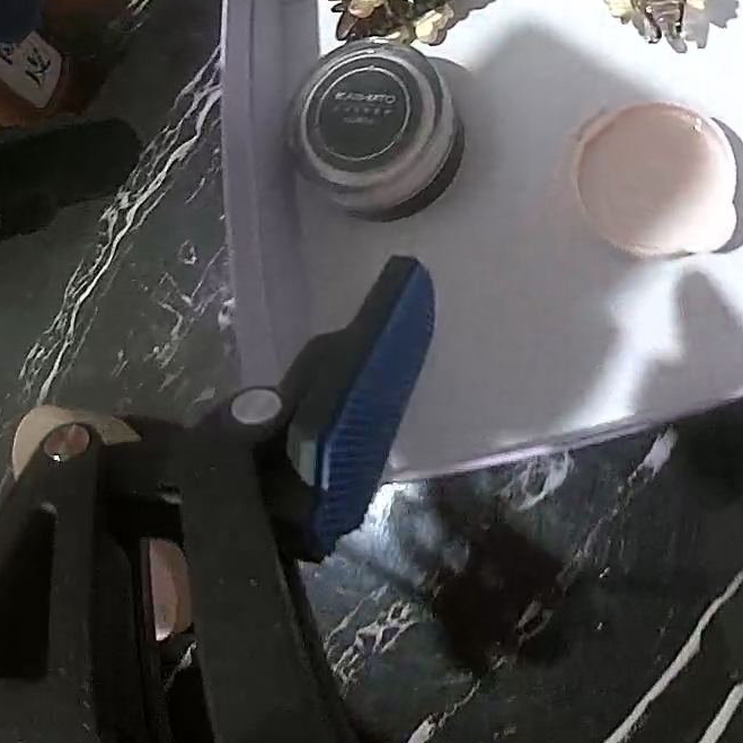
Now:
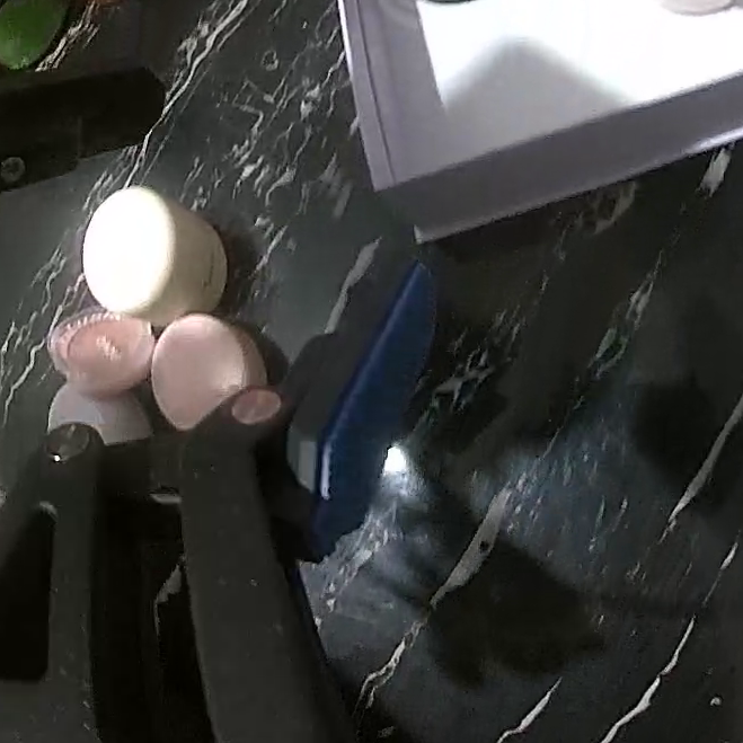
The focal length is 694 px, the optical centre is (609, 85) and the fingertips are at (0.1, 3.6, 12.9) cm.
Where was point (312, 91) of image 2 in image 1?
[229, 301]
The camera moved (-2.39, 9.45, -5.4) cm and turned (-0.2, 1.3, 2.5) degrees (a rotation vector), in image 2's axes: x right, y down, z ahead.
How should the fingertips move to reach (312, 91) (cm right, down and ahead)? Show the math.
Same point in image 1: (229, 301)
Lens distortion: too large to triangulate
Depth ~ 30.3 cm
Right of the camera ~ -13.8 cm
Down from the camera ~ 0.3 cm
Offset = (right, down, depth) - fingertips = (-13.8, 0.3, 30.3) - (0.1, 3.6, 12.9) = (-13.9, -3.3, 17.4) cm
Between the fingers? no
